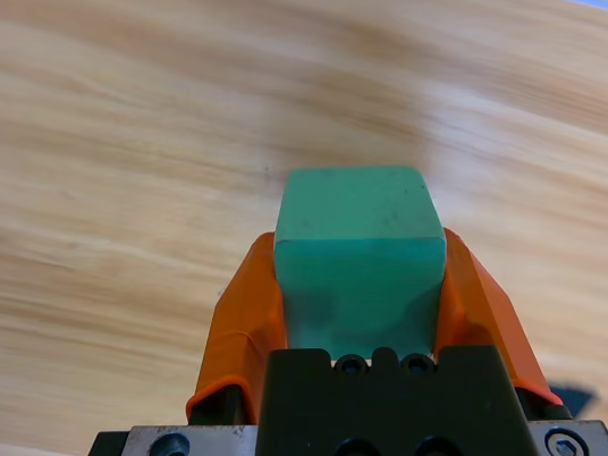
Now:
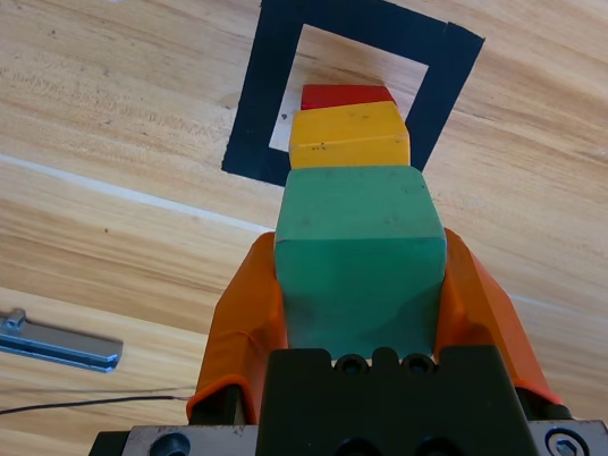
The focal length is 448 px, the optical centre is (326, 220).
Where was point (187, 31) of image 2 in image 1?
hidden
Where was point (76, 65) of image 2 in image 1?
hidden
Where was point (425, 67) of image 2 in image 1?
hidden
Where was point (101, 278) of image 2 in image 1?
out of view
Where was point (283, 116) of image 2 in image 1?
hidden
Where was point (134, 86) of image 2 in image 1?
hidden
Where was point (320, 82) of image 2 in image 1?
hidden
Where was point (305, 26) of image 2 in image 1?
hidden
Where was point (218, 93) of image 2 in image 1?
hidden
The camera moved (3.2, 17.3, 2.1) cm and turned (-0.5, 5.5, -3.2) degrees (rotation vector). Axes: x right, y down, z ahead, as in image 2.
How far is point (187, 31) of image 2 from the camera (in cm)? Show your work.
Match in image 1: hidden, so can't triangulate
Depth ≈ 20.4 cm
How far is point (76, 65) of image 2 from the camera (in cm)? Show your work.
Match in image 1: hidden, so can't triangulate
Depth ≈ 21.0 cm
